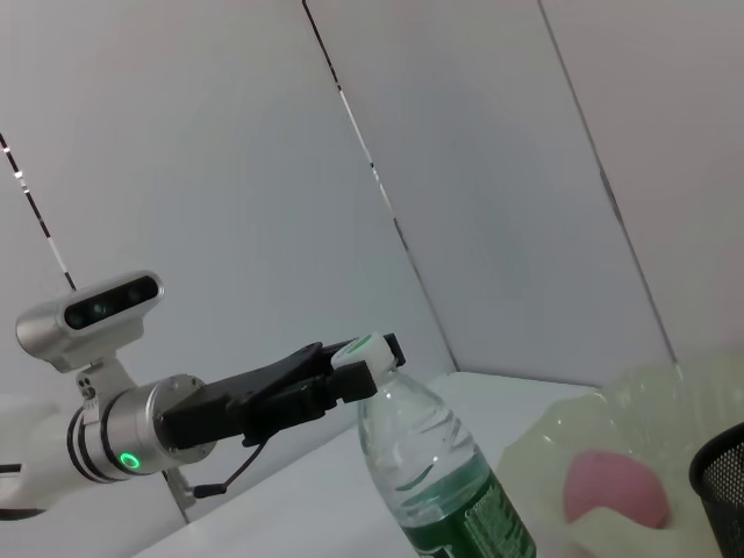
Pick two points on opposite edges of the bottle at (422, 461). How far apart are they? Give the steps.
Real size: about 6.0 cm
Edges: (376, 488), (471, 434)
Size in the image = sqrt((471 - 376)^2 + (488 - 434)^2) = 109 px
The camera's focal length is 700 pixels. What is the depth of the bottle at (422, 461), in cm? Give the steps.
Depth = focal length * real size / size in the image = 700 * 6.0 / 109 = 38.5 cm
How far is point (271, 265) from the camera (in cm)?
90.2
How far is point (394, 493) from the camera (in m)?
0.377
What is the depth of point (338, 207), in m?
0.934
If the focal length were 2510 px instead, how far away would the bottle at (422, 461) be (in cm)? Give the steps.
Depth = focal length * real size / size in the image = 2510 * 6.0 / 109 = 138.2 cm
